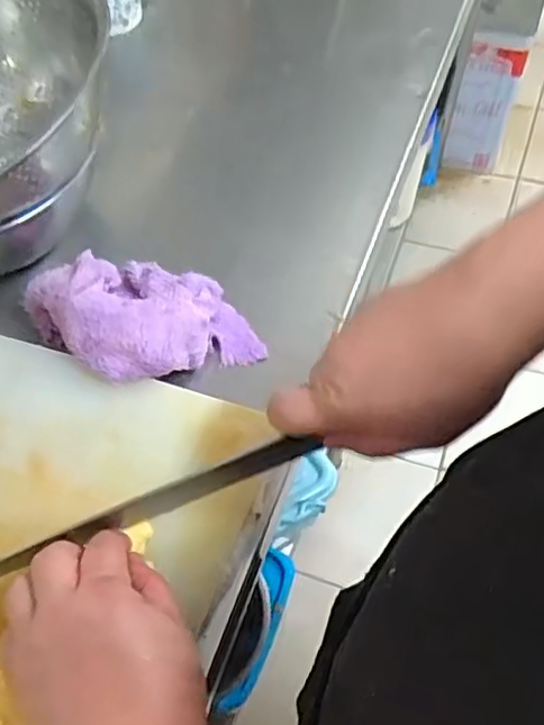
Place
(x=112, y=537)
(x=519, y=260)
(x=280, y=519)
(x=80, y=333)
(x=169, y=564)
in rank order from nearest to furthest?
1. (x=519, y=260)
2. (x=112, y=537)
3. (x=169, y=564)
4. (x=80, y=333)
5. (x=280, y=519)

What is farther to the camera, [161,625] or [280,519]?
[280,519]

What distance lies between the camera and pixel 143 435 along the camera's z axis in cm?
45.9

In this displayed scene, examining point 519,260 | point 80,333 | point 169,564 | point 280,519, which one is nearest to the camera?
point 519,260

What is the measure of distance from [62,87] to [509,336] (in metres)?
0.413

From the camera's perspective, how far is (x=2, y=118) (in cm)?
59.8

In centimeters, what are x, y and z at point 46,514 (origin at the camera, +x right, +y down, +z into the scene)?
(-14.1, 9.6, 41.2)

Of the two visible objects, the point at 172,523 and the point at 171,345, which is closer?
the point at 172,523

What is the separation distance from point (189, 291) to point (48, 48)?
24.5 cm

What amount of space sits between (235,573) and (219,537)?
2.6cm

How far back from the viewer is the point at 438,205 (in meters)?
1.783

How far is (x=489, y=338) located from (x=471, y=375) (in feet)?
0.060

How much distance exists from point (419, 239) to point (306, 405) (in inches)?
57.80

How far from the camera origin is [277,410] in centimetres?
36.7

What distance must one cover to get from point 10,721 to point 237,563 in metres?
0.159

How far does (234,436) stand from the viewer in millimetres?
454

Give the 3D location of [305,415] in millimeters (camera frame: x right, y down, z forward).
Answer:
(16, 29, 357)

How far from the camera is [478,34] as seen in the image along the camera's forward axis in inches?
62.55

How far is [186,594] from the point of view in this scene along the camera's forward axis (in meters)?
0.403

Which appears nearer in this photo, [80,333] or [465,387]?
[465,387]

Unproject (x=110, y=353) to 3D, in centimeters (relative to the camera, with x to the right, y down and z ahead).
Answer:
(-11.2, -0.4, 47.3)

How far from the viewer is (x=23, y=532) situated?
1.323ft

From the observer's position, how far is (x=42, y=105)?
590mm
